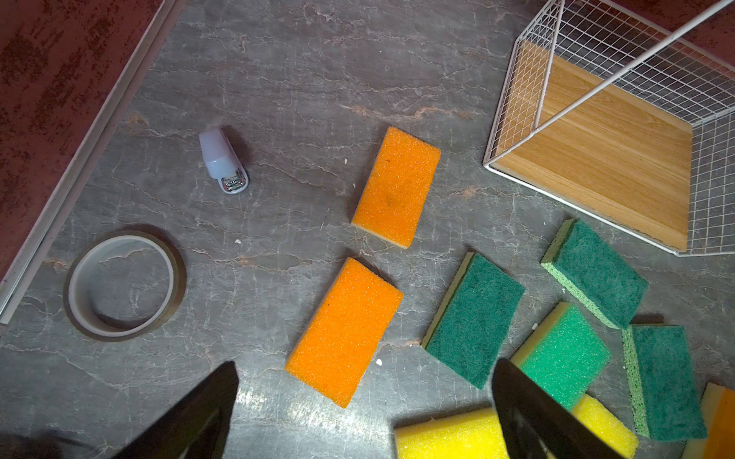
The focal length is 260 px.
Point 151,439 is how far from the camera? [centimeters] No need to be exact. Maybe 6 centimeters.
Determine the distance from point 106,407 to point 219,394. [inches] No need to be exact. Estimated: 10 inches.
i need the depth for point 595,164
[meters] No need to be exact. The camera is 0.34 meters from point 595,164.
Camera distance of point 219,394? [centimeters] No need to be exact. Its depth is about 8 centimeters.
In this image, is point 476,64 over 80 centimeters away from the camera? No.
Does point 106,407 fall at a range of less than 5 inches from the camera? No.
